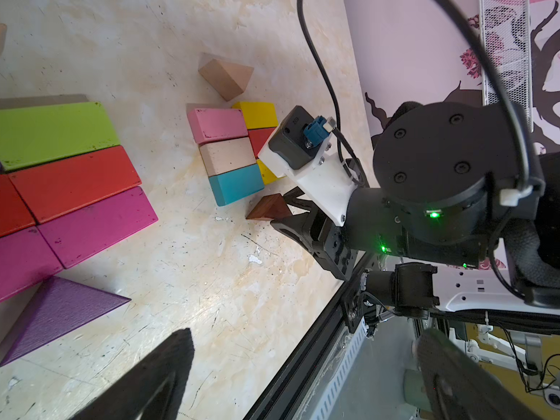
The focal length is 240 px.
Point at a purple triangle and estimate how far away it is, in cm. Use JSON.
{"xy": [66, 303], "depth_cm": 13.4}
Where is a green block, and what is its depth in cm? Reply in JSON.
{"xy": [35, 135], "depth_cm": 14.1}
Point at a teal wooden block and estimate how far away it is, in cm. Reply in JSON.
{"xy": [236, 183], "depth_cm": 25.9}
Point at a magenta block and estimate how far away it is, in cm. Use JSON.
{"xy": [78, 235], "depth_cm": 15.2}
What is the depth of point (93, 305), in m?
0.144
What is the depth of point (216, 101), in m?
0.268
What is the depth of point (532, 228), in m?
0.143
